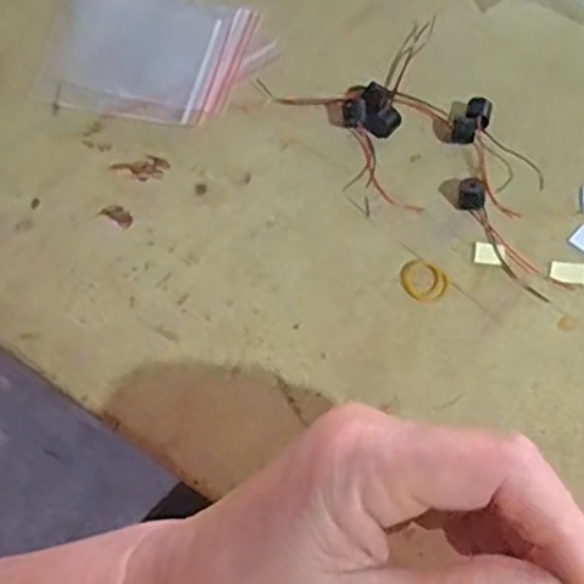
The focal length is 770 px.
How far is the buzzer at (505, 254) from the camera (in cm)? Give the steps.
Opposite edges: (458, 182), (551, 300)
Actual size ≈ 6.6 cm
Size in pixels = √((551 - 458)² + (300 - 182)²) = 150 px
Depth = focal length × actual size / size in pixels = 770 × 6.6 / 150 = 33.9 cm
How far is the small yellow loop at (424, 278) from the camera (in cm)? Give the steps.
Opposite edges: (399, 280), (449, 280)
Actual size ≈ 2.1 cm
Size in pixels = 449 - 399 = 50 px
Depth = focal length × actual size / size in pixels = 770 × 2.1 / 50 = 32.3 cm
